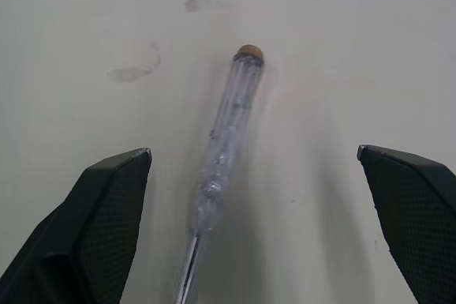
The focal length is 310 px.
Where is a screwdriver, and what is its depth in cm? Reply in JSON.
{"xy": [229, 129], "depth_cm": 13.1}
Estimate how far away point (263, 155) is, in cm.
12.8
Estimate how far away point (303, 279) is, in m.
0.11
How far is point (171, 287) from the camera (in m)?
0.10
